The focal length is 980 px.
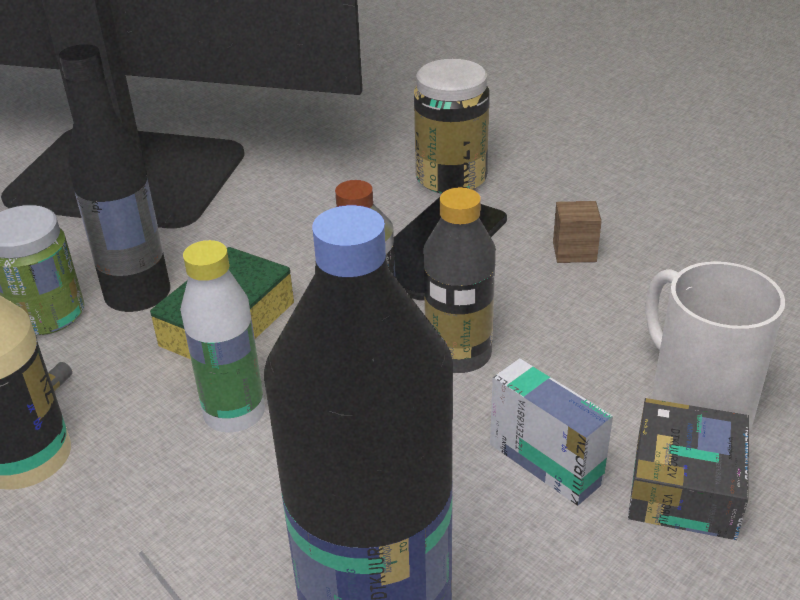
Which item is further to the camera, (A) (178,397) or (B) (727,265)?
(A) (178,397)

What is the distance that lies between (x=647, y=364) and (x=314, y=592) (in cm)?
39.1

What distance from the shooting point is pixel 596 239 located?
892mm

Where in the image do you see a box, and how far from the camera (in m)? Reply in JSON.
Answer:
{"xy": [550, 430], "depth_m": 0.666}

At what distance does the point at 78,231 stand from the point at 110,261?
6.29 inches

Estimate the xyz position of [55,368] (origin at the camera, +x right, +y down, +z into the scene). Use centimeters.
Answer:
(-27.8, 5.5, 79.2)

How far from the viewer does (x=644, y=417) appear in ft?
2.262

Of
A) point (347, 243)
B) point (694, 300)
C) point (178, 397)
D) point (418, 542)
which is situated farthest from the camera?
point (178, 397)

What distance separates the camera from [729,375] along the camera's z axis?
0.682 metres

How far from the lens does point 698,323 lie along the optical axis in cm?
66.7

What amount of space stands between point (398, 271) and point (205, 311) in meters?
0.252

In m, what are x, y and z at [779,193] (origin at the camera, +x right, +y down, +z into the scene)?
(0.384, -0.108, 0.993)

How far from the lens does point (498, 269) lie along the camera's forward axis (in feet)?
2.968

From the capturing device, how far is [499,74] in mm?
1229

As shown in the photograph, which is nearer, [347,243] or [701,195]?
[347,243]

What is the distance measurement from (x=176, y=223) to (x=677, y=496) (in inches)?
21.90

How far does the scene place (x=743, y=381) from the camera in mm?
687

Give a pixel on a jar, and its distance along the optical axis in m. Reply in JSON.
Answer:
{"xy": [451, 125], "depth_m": 0.954}

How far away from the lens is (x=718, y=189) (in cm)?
100.2
